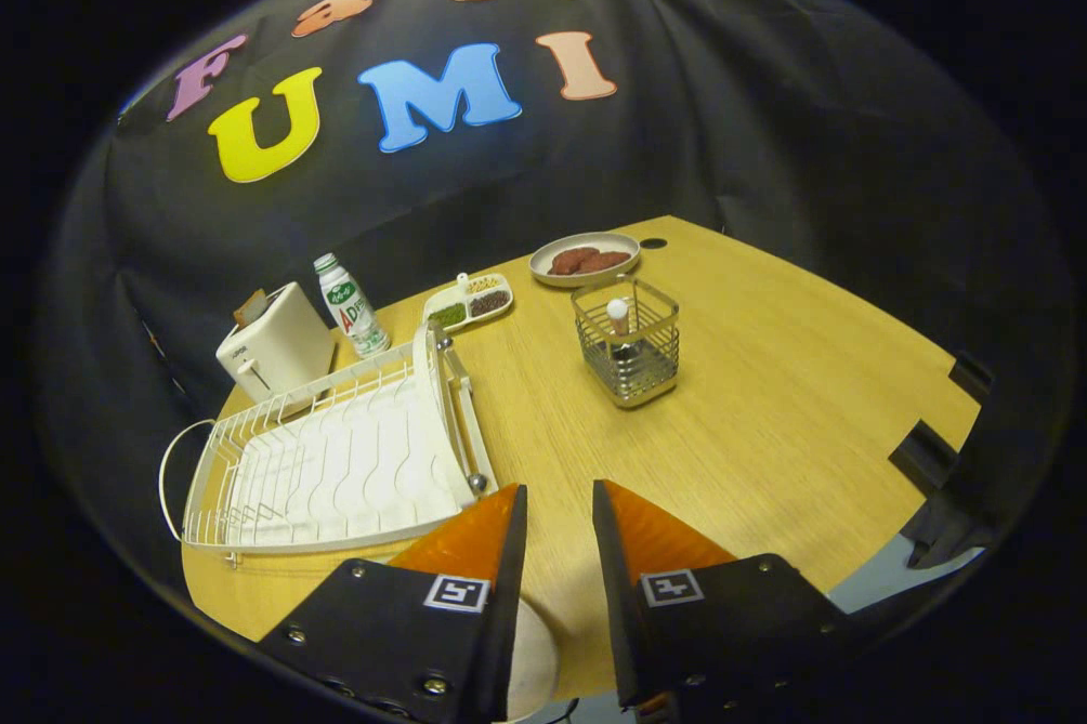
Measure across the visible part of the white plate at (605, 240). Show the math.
Actual span ~ 19.6 cm
Opposite edges: (532, 272), (639, 245)
Span in the image = sqrt((639 - 532)**2 + (272 - 245)**2) = 110 px
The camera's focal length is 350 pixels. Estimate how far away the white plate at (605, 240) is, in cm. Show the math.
Distance = focal length * actual span / span in the image = 350 * 19.6 / 110 = 62.4 cm
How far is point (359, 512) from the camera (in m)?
0.267
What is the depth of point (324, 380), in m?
0.355
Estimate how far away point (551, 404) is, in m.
0.356
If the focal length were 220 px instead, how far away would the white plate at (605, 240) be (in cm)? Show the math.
Distance = focal length * actual span / span in the image = 220 * 19.6 / 110 = 39.2 cm
